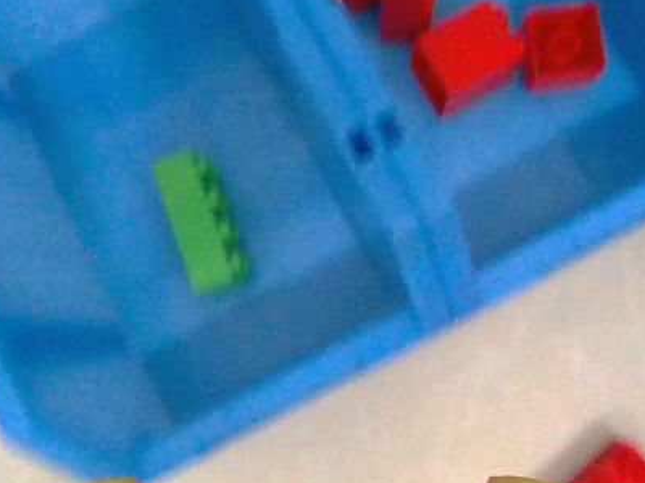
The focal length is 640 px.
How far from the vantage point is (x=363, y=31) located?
0.325 metres

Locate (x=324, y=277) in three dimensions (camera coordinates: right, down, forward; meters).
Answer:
(0.001, 0.018, 0.307)

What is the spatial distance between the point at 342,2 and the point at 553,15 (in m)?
0.099

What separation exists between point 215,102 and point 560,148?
0.172 metres

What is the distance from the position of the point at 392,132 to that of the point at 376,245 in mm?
58

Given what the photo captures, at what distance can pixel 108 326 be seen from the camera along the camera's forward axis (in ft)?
0.982

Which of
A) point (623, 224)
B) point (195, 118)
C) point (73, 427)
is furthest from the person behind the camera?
point (195, 118)

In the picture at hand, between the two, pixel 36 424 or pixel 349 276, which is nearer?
pixel 36 424

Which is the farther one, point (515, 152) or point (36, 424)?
point (515, 152)

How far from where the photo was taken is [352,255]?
1.010 feet

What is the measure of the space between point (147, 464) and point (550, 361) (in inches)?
7.34

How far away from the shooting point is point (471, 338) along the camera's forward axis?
0.301m

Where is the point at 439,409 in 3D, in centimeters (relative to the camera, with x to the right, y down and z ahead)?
(5.5, 8.0, 29.7)

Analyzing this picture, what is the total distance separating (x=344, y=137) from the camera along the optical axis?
0.205m

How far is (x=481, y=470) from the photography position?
291 mm

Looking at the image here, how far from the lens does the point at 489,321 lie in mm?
301

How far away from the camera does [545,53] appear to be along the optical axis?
296 millimetres
